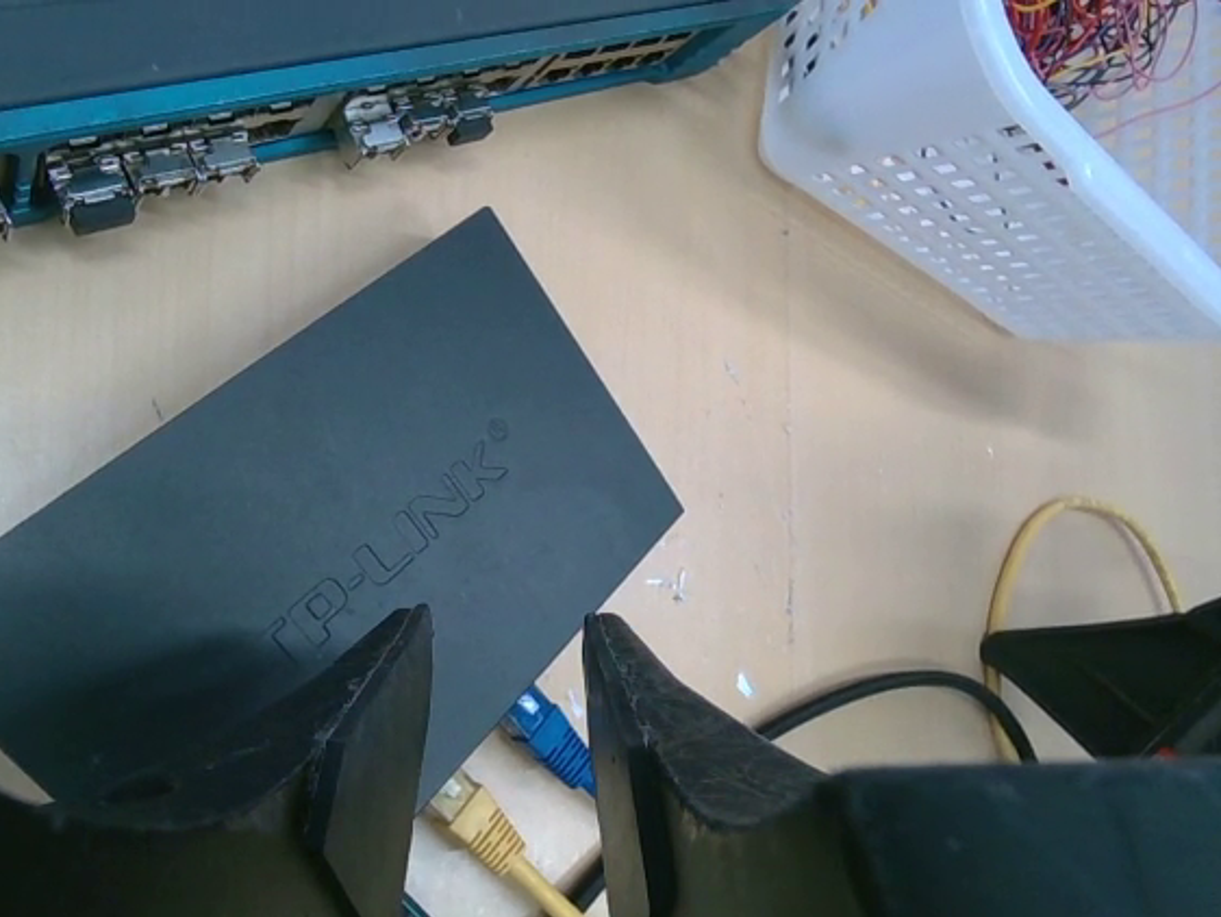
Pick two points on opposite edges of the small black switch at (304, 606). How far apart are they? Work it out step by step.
Real span ≈ 15.7 cm
Edges: (42, 786), (612, 395)
Apparent span = √((612 - 42)² + (786 - 395)²) = 691 px
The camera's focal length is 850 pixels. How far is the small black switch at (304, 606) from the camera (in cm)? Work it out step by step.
Depth = focal length · real span / apparent span = 850 · 15.7 / 691 = 19.3 cm
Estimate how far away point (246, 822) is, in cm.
6.3
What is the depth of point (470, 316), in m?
0.207
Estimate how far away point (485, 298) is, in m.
0.210
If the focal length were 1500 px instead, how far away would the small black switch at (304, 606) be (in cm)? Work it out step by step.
Depth = focal length · real span / apparent span = 1500 · 15.7 / 691 = 34.1 cm
